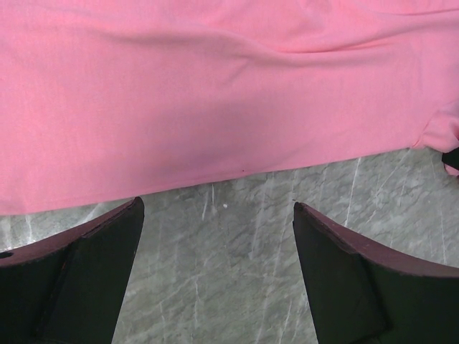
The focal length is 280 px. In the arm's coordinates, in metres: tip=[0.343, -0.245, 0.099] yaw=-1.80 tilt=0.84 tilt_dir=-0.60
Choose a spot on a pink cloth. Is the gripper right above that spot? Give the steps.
Pink cloth: pixel (133, 97)
Spot straight below the gripper: (182, 183)
Error right in the picture ≈ -0.037 m
Error up in the picture ≈ 0.066 m
Picture right, in the arm's axes = (cos(yaw), sin(yaw)) = (cos(-1.80), sin(-1.80)) = (-0.227, -0.974)
Picture up, in the arm's axes = (-sin(yaw), cos(yaw)) = (0.974, -0.227)
Move = error right × picture right + error up × picture up = -0.037 × (-0.227, -0.974) + 0.066 × (0.974, -0.227) = (0.073, 0.021) m
New position = tip + move = (0.343, -0.245) + (0.073, 0.021) = (0.416, -0.224) m
Length of the move = √(0.073² + 0.021²) = 0.076 m
Lined up (within 0.02 m)? 0.076 ≥ 0.02, so no
